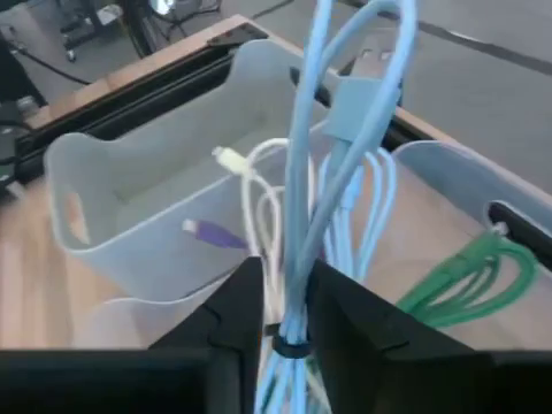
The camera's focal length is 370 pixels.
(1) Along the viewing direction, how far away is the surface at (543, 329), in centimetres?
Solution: Estimated at 19 centimetres.
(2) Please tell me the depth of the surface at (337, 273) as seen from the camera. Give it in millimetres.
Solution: It's 95 millimetres away.
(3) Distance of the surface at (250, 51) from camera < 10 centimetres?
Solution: Nope.
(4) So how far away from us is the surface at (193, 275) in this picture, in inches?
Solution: I'd say 9 inches.
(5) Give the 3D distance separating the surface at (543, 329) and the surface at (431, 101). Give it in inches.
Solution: Approximately 68 inches.
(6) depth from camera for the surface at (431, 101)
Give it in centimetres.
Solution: Looks like 173 centimetres.
